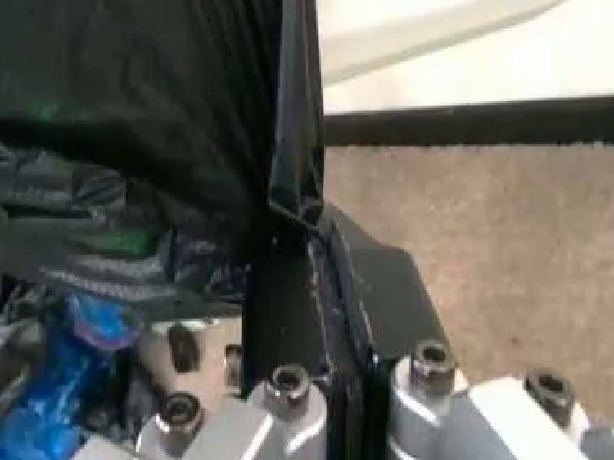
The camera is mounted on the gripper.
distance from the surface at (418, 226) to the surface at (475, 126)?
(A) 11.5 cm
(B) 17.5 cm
A
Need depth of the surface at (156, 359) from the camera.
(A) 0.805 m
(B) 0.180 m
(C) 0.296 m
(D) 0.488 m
A
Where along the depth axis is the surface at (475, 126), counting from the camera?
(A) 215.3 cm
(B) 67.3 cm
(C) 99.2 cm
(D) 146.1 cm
B
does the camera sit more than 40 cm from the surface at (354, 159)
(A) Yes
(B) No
A
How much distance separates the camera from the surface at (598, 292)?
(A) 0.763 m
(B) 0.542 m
B
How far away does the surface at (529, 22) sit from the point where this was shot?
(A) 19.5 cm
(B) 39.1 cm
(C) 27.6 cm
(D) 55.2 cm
D
